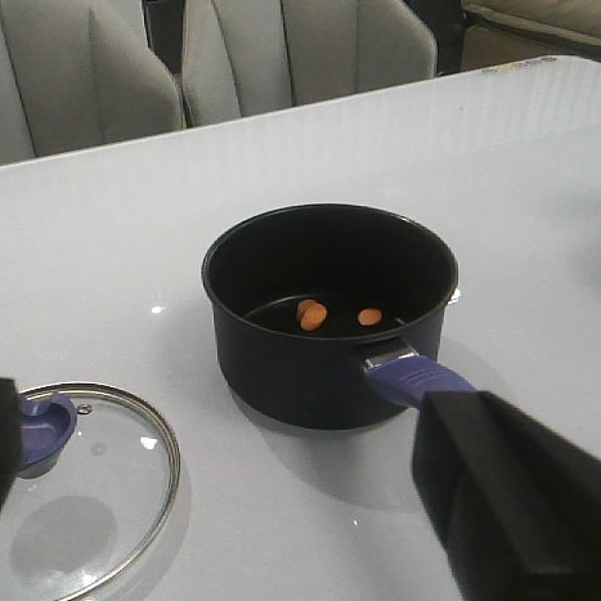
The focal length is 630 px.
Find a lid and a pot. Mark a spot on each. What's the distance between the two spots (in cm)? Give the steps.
Lid: at (73, 524), depth ≈ 37.9 cm
Pot: at (345, 373), depth ≈ 37.5 cm
Offset across the image ≈ 18.5 cm
Depth offset = 37.9 − 37.5 = 0.4 cm
Straight-line distance = √(offset across the image² + depth offset²) = √(18.5² + 0.4²) = 18.5 cm
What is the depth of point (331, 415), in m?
0.404
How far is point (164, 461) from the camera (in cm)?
41.3
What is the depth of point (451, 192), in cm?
68.5
